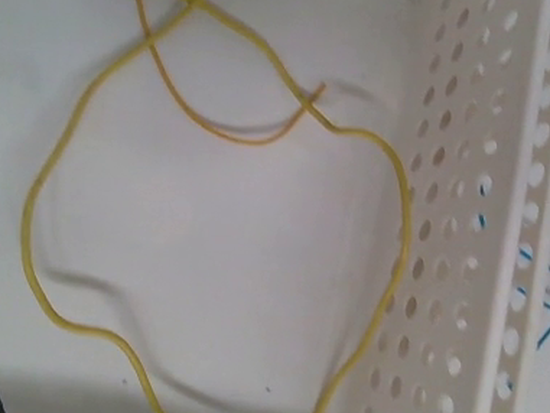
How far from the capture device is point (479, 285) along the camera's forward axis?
184mm

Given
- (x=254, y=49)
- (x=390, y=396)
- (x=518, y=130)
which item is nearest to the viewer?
(x=518, y=130)

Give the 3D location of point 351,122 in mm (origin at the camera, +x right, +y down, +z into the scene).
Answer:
(34, -37, 249)

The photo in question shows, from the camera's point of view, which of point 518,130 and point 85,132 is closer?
point 518,130

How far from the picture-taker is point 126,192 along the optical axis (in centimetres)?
22.2

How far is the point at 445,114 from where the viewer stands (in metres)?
0.231

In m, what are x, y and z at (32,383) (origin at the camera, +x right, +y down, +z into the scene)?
(-0.089, 0.065, 0.207)

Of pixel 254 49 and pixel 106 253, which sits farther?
pixel 254 49

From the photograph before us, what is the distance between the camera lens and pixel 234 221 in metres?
0.232

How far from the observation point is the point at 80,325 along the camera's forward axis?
212 millimetres

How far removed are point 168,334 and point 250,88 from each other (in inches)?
4.14

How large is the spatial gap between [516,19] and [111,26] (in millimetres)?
154

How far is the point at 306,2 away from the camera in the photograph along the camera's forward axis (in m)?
0.248

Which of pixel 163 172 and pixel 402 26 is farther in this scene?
pixel 402 26

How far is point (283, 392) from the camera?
0.760 ft

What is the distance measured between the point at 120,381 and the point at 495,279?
14.0 cm

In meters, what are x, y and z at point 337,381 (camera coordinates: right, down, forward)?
(0.026, 0.073, 0.236)

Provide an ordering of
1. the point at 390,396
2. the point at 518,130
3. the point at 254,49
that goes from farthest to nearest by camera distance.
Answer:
the point at 254,49 → the point at 390,396 → the point at 518,130

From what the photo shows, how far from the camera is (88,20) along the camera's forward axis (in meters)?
0.223

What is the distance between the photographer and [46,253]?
0.212 metres

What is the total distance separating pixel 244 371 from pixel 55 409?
0.236 feet

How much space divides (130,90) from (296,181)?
0.077 metres

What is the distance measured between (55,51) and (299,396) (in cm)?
16.8
